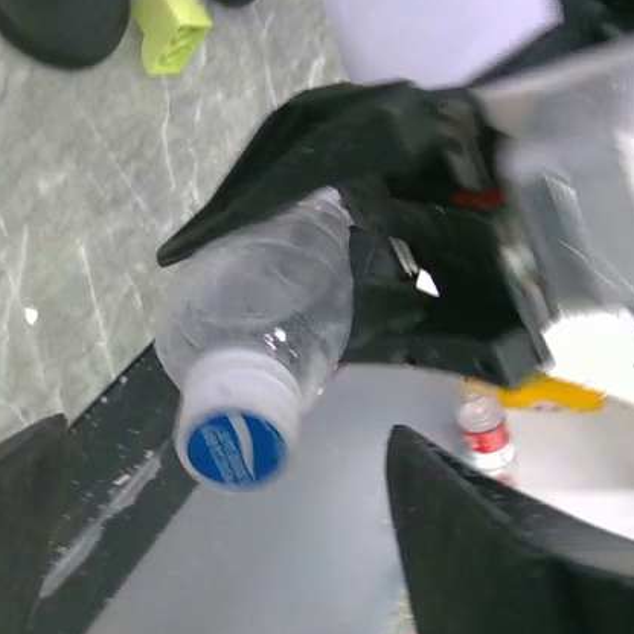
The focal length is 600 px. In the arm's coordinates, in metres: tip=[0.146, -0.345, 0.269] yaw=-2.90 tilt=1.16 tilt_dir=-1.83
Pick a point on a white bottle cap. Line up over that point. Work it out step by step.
White bottle cap: pixel (238, 427)
Where the gripper would land: (227, 432)
Offset right in the image ≈ -0.006 m
Offset up in the image ≈ 0.002 m
Image right, in the arm's axes = (cos(yaw), sin(yaw)) = (cos(-2.90), sin(-2.90)) = (-0.971, -0.239)
Image up, in the arm's axes = (-sin(yaw), cos(yaw)) = (0.239, -0.971)
Move = offset right × image right + offset up × image up = -0.006 × (-0.971, -0.239) + 0.002 × (0.239, -0.971) = (0.006, -0.001) m
New position = tip + move = (0.146, -0.345) + (0.006, -0.001) = (0.152, -0.346) m
Distance to move = √(0.006² + (-0.001)²) = 0.006 m
Lined up already (within 0.02 m)? 0.006 < 0.02, so yes
